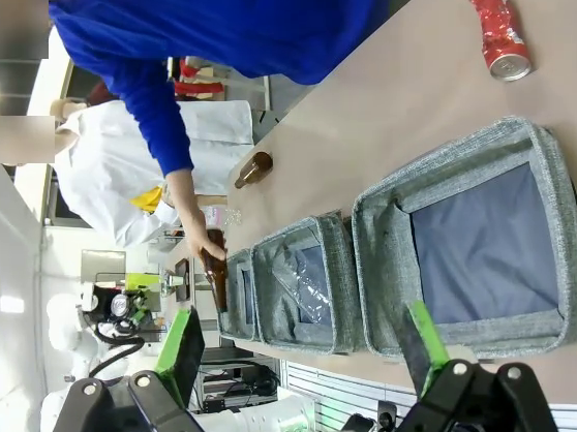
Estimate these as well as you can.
How far from pixel (312, 52) is pixel (528, 7) (meters)?
Answer: 0.448 metres.
Work out how far pixel (149, 156) is from the camera's viewpoint. Answer in meters.
Answer: 1.207 metres.
Which is nearer in depth, pixel (268, 2) or pixel (574, 154)?
Answer: Pixel (574, 154).
